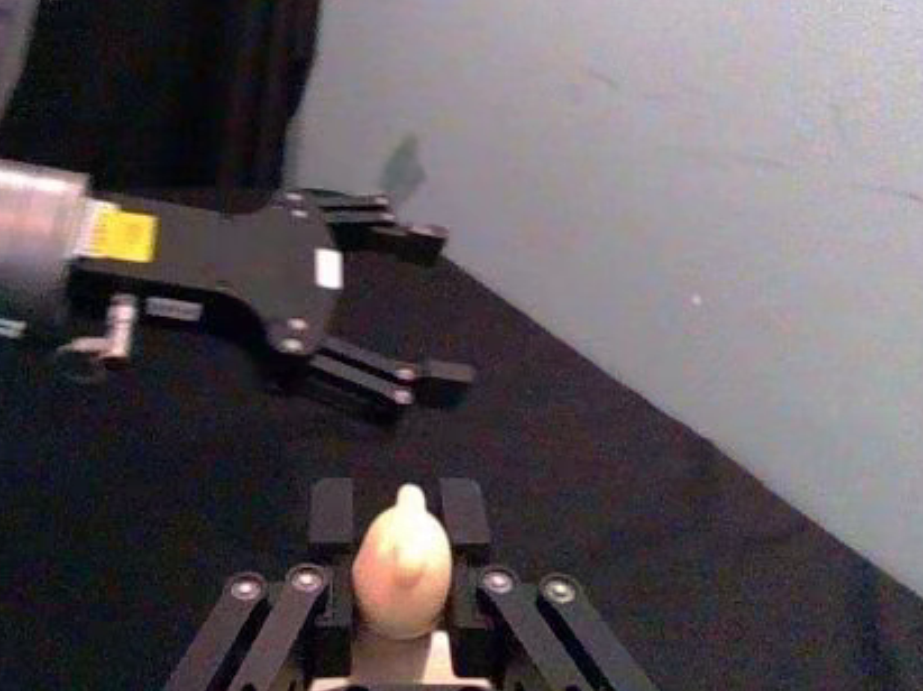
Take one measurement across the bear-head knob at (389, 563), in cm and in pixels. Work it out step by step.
Actual size ≈ 1.6 cm
Endpoints: (353, 563), (452, 563)
Apparent size = 452 - 353 = 99 px
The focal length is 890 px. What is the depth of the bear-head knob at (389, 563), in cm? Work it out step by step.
Distance = focal length × actual size / apparent size = 890 × 1.6 / 99 = 14.4 cm
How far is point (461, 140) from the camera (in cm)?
73.5
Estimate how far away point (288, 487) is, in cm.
41.6
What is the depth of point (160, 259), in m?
0.318
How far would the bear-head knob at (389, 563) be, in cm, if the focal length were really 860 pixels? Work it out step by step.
Distance = focal length × actual size / apparent size = 860 × 1.6 / 99 = 13.9 cm
